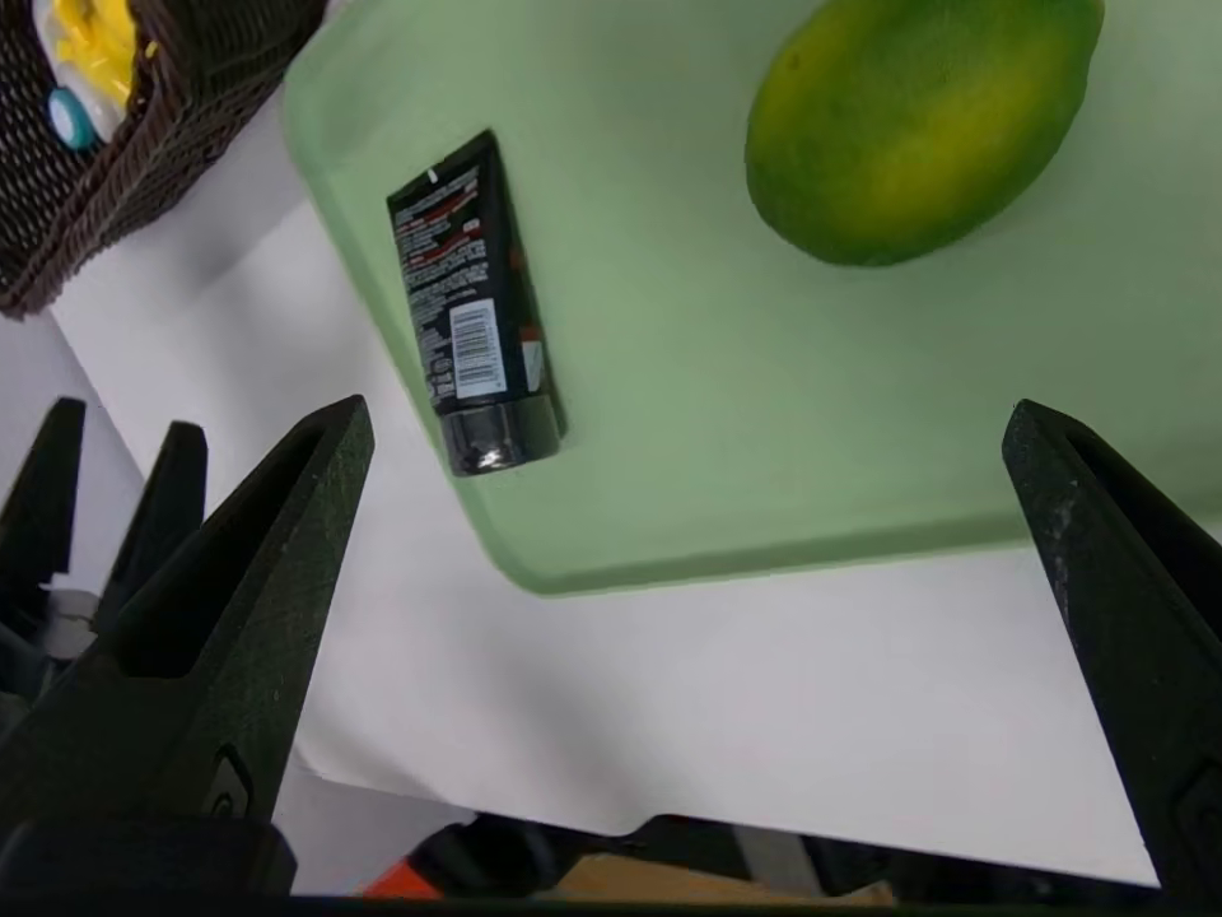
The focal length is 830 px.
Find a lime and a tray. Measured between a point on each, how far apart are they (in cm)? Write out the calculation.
Lime: pixel (914, 120), depth ~ 17.1 cm
Tray: pixel (746, 534), depth ~ 32.6 cm
Difference across the image ~ 10.0 cm
Depth difference = 32.6 - 17.1 = 15.5 cm
Total distance = sqrt(difference across the image**2 + depth difference**2) = sqrt(10.0**2 + 15.5**2) = 18.4 cm
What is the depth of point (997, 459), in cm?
25.3
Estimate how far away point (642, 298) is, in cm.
31.0
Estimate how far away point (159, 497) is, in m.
0.264
